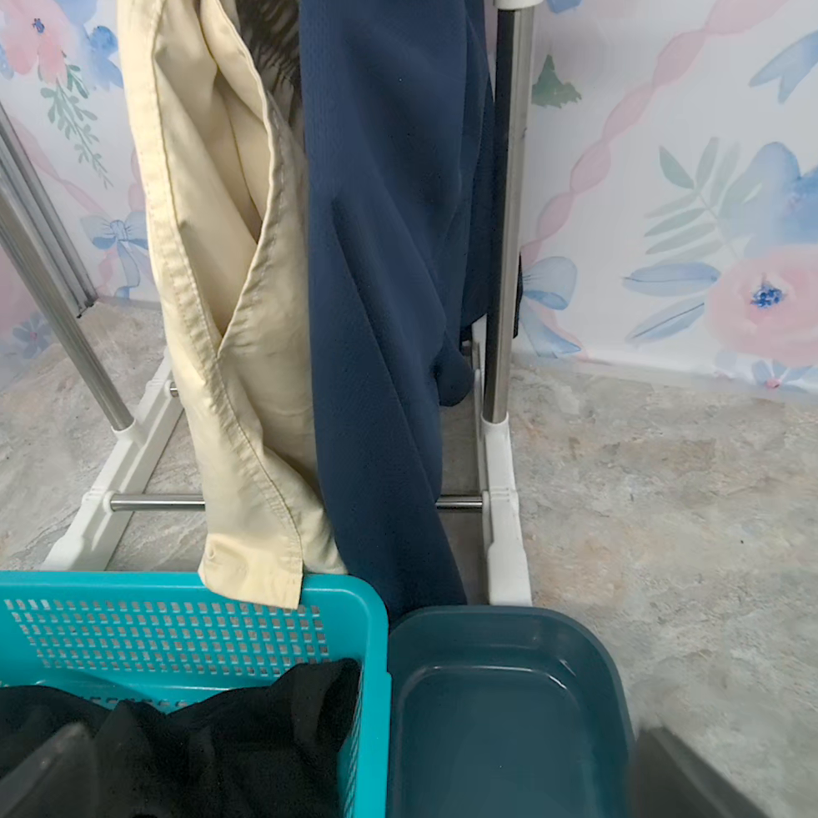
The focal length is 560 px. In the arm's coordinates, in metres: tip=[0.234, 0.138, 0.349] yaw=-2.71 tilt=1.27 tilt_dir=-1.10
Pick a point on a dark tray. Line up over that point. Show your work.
Dark tray: at (503, 720)
Spot straight below the gripper: below the image
Gap right in the image ≈ 0.050 m
Gap up in the image ≈ 0.131 m
Image right, in the arm's axes = (cos(yaw), sin(yaw)) = (cos(-2.71), sin(-2.71)) = (-0.908, -0.418)
Image up, in the arm's axes = (-sin(yaw), cos(yaw)) = (0.418, -0.908)
Move = gap right × image right + gap up × image up = 0.050 × (-0.908, -0.418) + 0.131 × (0.418, -0.908) = (0.009, -0.140) m
Goal = tip + move = (0.234, 0.138) + (0.009, -0.140) = (0.243, -0.002) m
Length of the move = √(0.009² + (-0.140)²) = 0.140 m
Lined up before moving (within 0.02 m)? 0.140 ≥ 0.02, so no
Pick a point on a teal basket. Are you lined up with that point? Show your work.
Teal basket: at (165, 585)
Spot straight below the gripper: below the image
Gap right in the image ≈ -0.183 m
Gap up in the image ≈ 0.189 m
Image right, in the arm's axes = (cos(yaw), sin(yaw)) = (cos(-2.71), sin(-2.71)) = (-0.908, -0.418)
Image up, in the arm's axes = (-sin(yaw), cos(yaw)) = (0.418, -0.908)
Move = gap right × image right + gap up × image up = -0.183 × (-0.908, -0.418) + 0.189 × (0.418, -0.908) = (0.245, -0.095) m
Goal = tip + move = (0.234, 0.138) + (0.245, -0.095) = (0.479, 0.043) m
Length of the move = √(0.245² + (-0.095)²) = 0.263 m
Lined up (within 0.02 m)? 0.263 ≥ 0.02, so no
